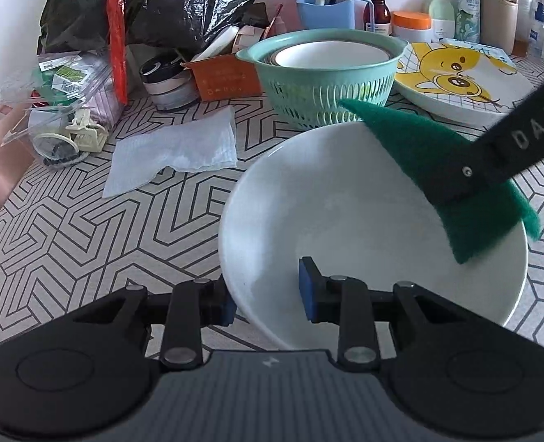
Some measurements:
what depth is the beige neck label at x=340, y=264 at beige neck label not found
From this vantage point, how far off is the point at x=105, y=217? 25.5 centimetres
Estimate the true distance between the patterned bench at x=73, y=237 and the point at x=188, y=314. 23.2 centimetres
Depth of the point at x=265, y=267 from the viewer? 14.0 centimetres
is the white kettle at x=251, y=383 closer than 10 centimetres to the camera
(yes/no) no white kettle in view
